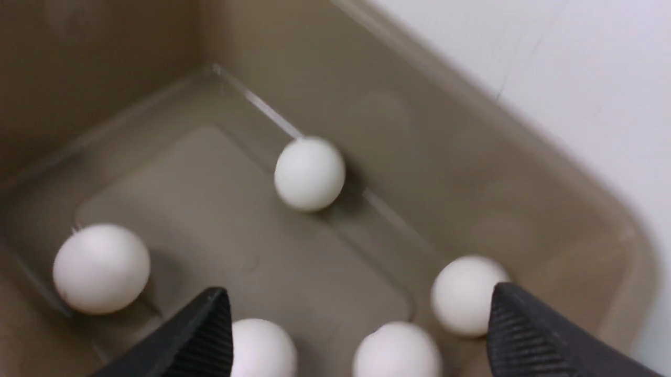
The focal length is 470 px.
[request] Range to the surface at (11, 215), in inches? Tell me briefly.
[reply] Looking through the camera, the surface at (11, 215) is about 10.4 inches away.
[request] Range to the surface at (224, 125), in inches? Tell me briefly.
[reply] Looking through the camera, the surface at (224, 125) is about 12.9 inches away.
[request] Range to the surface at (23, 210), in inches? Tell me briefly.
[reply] Looking through the camera, the surface at (23, 210) is about 10.5 inches away.
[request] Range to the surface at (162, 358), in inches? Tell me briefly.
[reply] Looking through the camera, the surface at (162, 358) is about 3.2 inches away.
